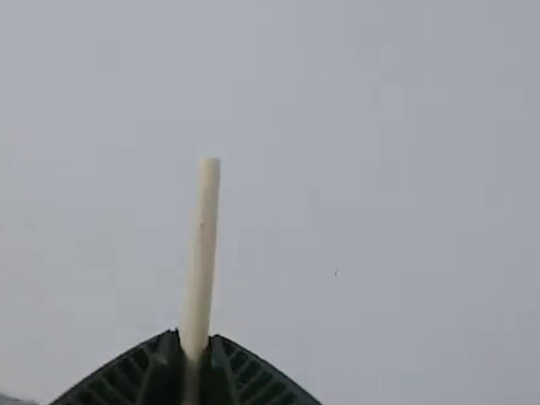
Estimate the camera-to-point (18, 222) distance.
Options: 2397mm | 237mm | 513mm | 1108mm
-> 513mm
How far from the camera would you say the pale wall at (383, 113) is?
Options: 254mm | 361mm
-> 361mm
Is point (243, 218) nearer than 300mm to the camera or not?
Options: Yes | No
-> No
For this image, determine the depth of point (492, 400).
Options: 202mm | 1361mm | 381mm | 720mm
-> 381mm
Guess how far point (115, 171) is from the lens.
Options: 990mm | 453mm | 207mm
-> 453mm
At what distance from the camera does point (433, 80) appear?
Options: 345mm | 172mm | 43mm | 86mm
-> 345mm
